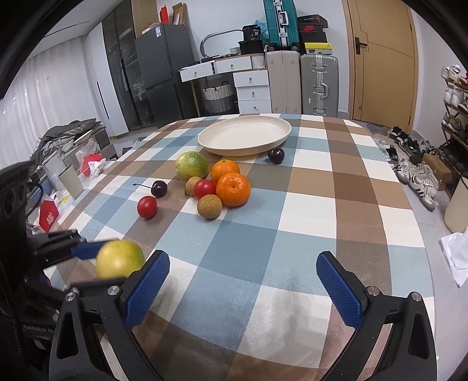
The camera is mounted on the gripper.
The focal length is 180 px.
the small brown fruit seen at (210,205) width - 2.9 cm
the plate seen at (252,134) vs the small brown fruit seen at (210,205) nearer camera - the small brown fruit
